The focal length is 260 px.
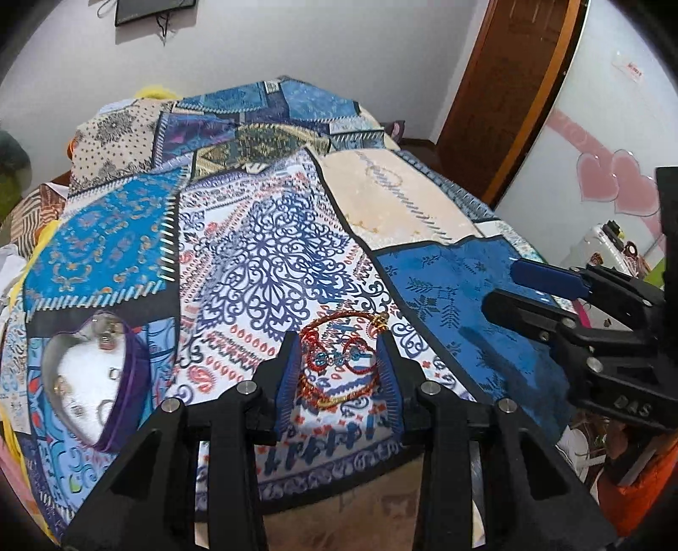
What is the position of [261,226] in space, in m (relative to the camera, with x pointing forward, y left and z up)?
(0.192, 0.060, 0.036)

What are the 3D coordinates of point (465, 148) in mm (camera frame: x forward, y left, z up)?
(1684, -977, 970)

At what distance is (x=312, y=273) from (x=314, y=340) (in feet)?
0.161

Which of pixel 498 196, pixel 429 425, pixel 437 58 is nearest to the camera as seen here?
pixel 429 425

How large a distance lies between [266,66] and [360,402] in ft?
5.060

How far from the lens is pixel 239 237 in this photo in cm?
19.4

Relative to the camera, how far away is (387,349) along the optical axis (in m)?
0.104

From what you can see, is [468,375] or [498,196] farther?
[498,196]

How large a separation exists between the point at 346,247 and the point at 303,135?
351 millimetres

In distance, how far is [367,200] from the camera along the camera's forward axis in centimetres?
27.4

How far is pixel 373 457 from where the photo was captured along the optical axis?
3.85 inches

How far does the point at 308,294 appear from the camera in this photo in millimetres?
167

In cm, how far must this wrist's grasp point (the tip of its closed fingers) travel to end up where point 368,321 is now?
3.7

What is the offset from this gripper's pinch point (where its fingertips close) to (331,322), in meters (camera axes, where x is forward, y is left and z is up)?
(0.028, 0.005, 0.004)

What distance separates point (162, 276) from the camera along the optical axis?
19.7 cm

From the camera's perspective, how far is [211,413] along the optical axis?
6.8 cm

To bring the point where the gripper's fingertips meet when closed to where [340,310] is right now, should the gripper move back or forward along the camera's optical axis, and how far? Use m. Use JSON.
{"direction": "forward", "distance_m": 0.033}

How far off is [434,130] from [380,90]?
2.512ft

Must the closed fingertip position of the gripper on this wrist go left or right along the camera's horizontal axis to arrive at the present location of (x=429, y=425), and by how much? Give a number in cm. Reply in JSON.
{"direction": "right", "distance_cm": 2.7}

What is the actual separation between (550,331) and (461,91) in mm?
2241

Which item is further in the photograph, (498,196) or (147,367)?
(498,196)

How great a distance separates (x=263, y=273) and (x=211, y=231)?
11.1cm

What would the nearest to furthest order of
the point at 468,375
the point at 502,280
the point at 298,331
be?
the point at 468,375 < the point at 298,331 < the point at 502,280

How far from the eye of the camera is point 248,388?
7.6cm

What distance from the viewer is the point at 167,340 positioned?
0.164 metres

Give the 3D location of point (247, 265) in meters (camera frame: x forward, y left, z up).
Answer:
(0.168, 0.062, 0.005)

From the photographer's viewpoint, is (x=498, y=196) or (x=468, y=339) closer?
(x=468, y=339)
